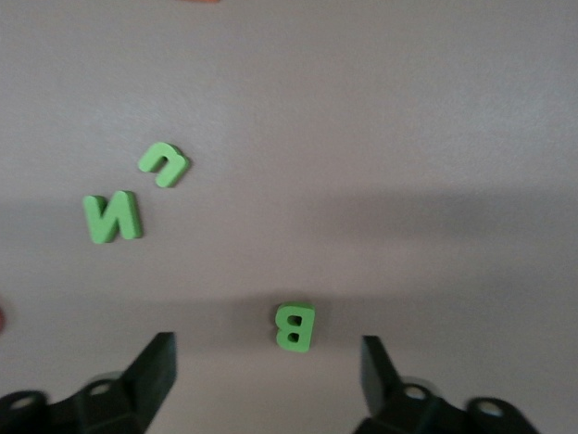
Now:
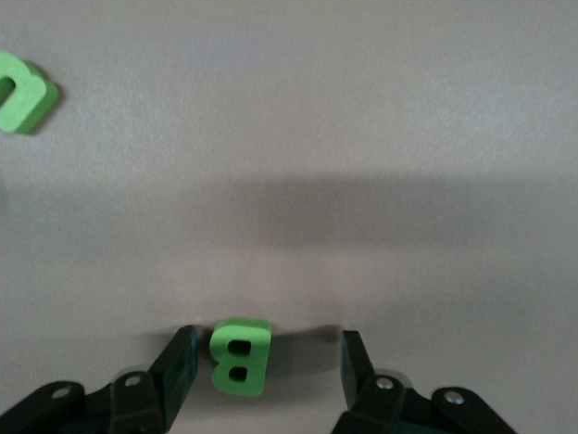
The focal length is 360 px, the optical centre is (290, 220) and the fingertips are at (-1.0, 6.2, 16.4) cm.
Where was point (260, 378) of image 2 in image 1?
[307, 340]
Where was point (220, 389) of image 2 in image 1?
[282, 346]
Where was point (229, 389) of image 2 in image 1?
[287, 347]
